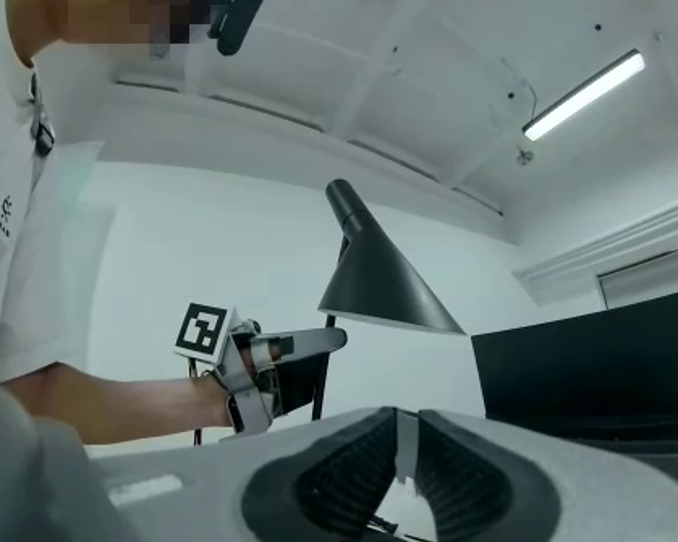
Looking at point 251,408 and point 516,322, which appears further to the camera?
point 516,322

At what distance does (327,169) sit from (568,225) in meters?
3.022

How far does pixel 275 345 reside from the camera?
263mm

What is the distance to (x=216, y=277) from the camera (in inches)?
59.94

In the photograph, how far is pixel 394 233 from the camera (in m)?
2.175

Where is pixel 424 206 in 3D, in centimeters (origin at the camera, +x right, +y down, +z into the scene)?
(96.9, -77.1, 268.7)

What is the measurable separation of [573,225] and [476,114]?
1875 mm

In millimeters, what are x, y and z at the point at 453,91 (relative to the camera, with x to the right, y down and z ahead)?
(1038, -1839, 1986)

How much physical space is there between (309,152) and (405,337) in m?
1.948

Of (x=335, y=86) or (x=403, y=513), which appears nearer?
(x=403, y=513)

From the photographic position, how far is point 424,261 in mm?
2186

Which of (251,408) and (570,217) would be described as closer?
(251,408)

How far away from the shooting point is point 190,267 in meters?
1.492

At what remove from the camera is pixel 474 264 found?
245.6 cm

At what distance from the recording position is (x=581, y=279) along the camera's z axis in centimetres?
220.4

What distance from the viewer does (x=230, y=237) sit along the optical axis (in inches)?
65.38

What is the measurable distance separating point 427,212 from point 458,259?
0.671 metres

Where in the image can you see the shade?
(385, 279)
